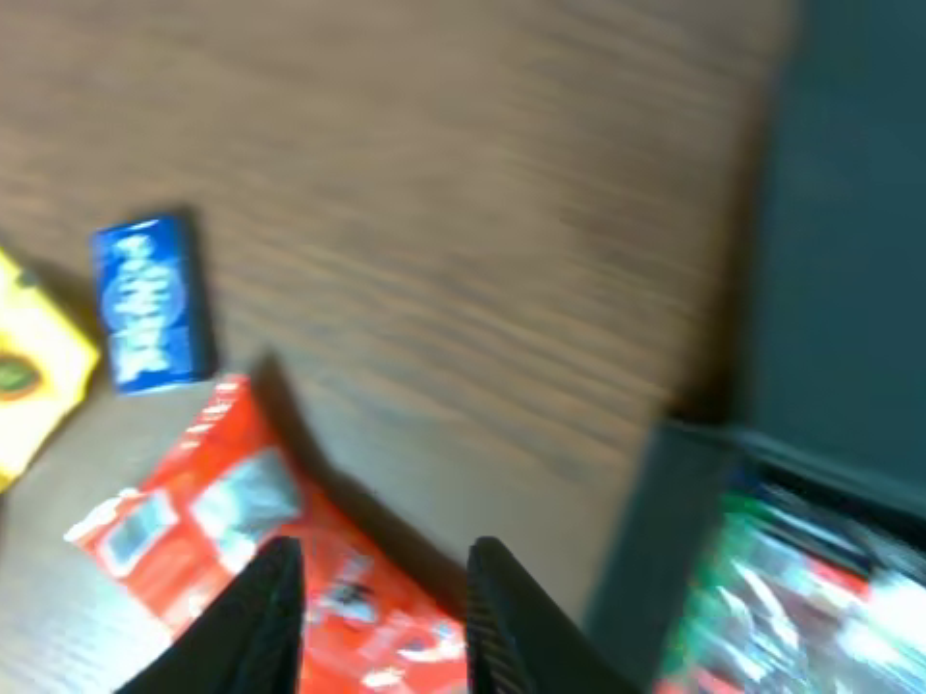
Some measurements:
**Question:** Please find the distance between the small blue packet seen at x=153, y=297 and the gripper's fingertips. I need it in m.
**Answer:** about 0.221 metres

